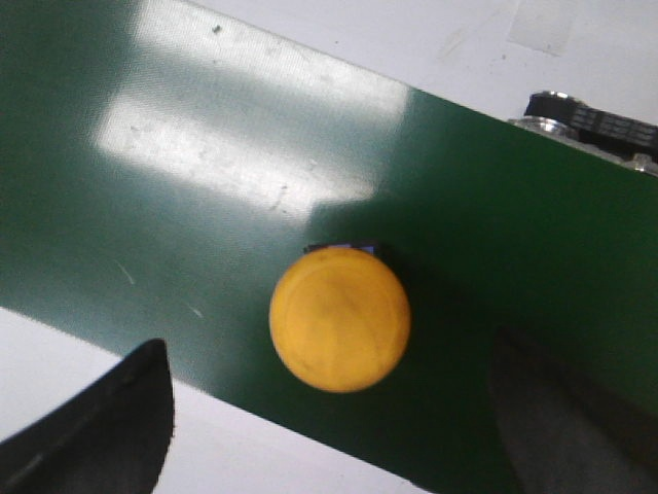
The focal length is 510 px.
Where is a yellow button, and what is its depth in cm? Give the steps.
Pixel: (339, 309)
Endpoints: (339, 247), (339, 391)
Size in the image = 391 - 247 = 144 px
True size ~ 4.0 cm
Depth = focal length * true size / size in the image = 510 * 4.0 / 144 = 14.2 cm
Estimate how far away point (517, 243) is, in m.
0.20
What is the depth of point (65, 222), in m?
0.21
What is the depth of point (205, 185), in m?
0.21
